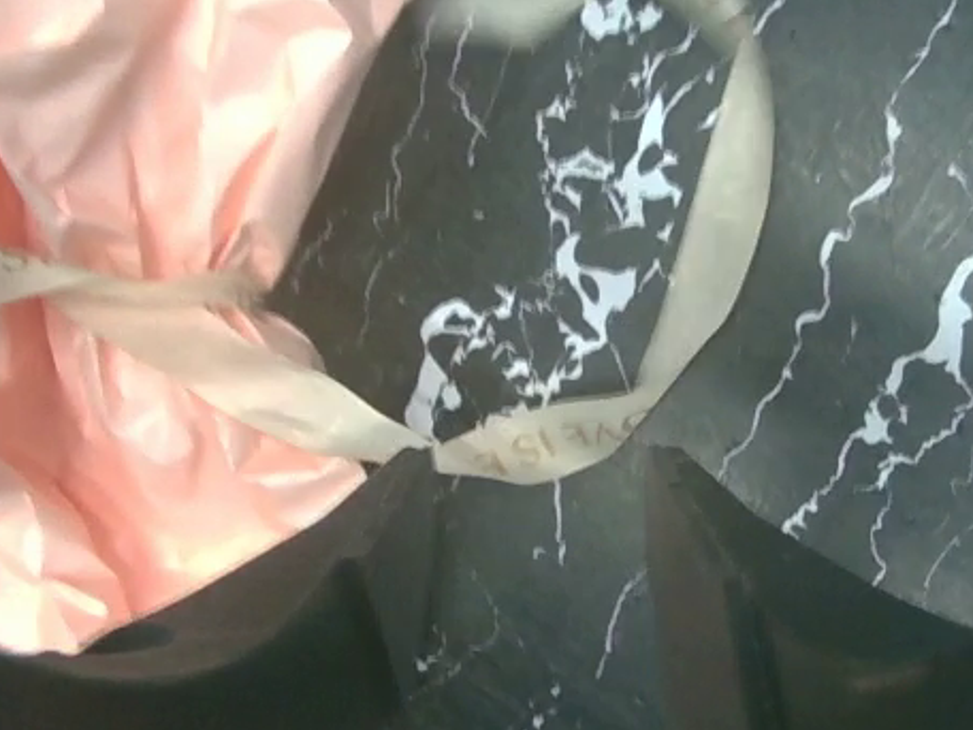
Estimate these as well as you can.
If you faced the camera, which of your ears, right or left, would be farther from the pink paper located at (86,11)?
Left
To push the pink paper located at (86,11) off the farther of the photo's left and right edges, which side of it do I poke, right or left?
Left
